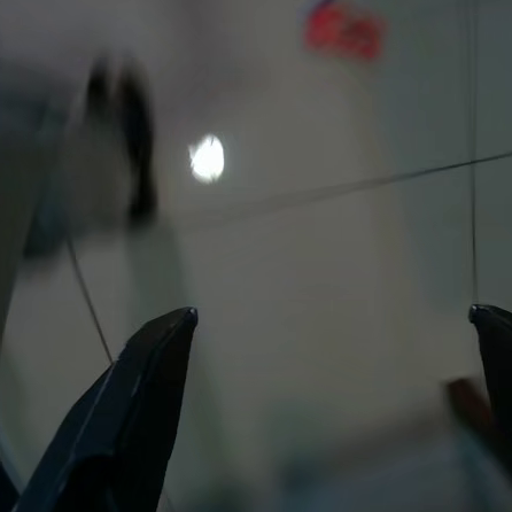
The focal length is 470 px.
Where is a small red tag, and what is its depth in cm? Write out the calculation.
Pixel: (343, 30)
Edge pixels: (309, 21), (381, 38)
Apparent size = √((381 - 309)² + (38 - 21)²) = 74 px
Actual size ≈ 9.8 cm
Depth = focal length · actual size / apparent size = 470 · 9.8 / 74 = 62.2 cm
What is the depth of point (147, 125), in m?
0.594
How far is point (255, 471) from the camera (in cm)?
86.3
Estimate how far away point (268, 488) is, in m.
0.879
